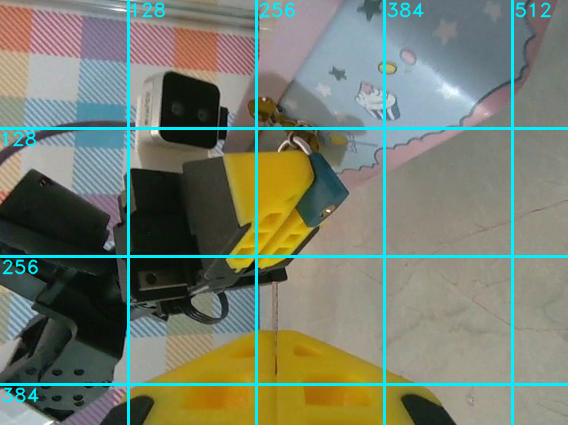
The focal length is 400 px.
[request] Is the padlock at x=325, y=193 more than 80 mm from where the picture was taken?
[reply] Yes
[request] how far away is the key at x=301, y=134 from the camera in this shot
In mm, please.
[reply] 180 mm
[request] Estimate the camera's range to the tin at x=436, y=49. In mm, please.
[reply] 121 mm
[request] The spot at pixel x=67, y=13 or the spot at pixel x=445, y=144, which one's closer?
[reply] The spot at pixel x=445, y=144
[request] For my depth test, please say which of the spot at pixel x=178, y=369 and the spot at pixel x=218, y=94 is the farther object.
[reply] The spot at pixel x=218, y=94
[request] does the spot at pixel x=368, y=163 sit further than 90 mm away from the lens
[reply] Yes
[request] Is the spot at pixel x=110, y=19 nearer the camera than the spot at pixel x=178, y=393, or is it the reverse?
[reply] The spot at pixel x=178, y=393
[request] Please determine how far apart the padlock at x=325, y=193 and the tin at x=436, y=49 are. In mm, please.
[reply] 70 mm
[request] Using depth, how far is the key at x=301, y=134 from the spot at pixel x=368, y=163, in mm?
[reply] 33 mm
